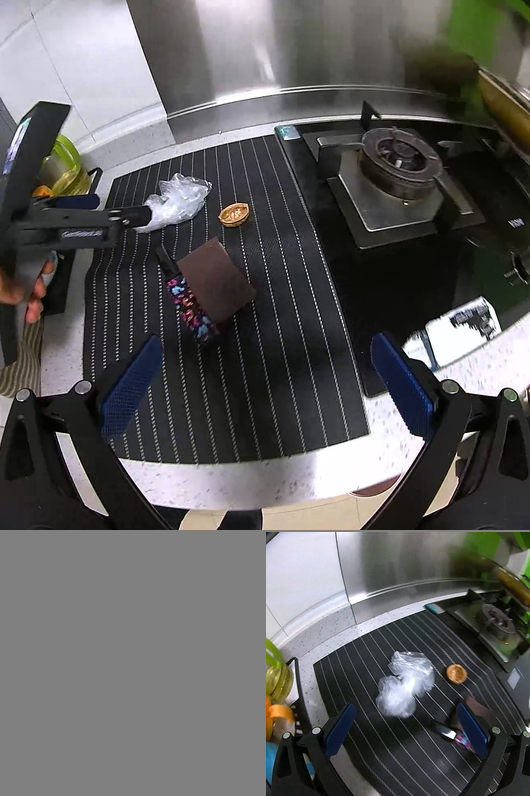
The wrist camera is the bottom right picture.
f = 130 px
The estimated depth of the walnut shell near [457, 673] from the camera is 19.7 cm.
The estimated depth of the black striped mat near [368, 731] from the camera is 16.3 cm.
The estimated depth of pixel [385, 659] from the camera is 22.7 cm.
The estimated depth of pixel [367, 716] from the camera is 17.5 cm.
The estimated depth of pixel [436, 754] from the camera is 14.3 cm.
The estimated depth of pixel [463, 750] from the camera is 14.2 cm.
